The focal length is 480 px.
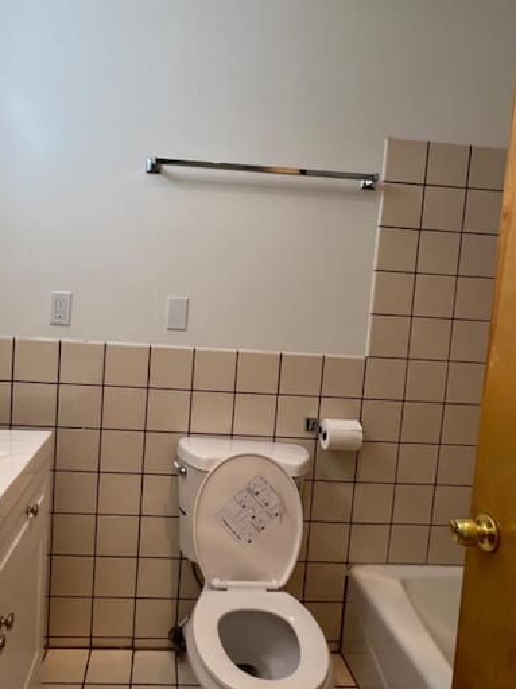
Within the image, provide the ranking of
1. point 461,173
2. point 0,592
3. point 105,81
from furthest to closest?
point 461,173 → point 105,81 → point 0,592

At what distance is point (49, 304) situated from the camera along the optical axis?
1.55 metres

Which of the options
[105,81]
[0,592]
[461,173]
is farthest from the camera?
[461,173]

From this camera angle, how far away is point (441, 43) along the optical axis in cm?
175

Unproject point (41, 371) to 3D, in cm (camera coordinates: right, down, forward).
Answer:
(-75, 9, 156)

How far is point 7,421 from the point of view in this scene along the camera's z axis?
1557mm

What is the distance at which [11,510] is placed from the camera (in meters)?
1.04

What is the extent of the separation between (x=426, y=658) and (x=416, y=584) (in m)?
0.40

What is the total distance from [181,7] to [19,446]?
1477mm

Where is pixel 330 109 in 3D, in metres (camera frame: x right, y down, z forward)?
(0.24, -0.80, 1.69)

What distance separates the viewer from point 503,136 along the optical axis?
1828 millimetres

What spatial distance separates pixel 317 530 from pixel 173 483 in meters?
0.56

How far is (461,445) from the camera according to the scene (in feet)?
6.29

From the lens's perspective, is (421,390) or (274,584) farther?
(421,390)

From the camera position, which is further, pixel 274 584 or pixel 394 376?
pixel 394 376

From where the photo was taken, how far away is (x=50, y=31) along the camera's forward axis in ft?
4.80

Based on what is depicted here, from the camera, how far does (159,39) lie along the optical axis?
1540mm

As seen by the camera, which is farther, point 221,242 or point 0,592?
point 221,242

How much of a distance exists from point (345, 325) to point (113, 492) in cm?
102

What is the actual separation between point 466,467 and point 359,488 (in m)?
0.41

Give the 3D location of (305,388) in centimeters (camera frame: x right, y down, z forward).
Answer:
(15, 16, 176)

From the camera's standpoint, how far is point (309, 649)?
4.19 feet

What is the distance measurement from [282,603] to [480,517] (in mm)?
786
